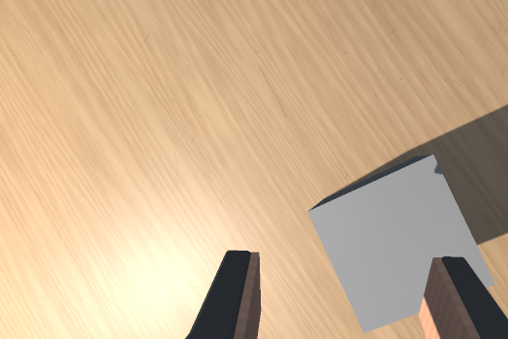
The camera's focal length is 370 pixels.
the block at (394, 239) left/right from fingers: 24 mm to the right
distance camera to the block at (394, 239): 133 mm
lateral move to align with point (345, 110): 11 mm to the right
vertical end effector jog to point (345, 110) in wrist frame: 3 mm up
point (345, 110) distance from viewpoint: 183 mm
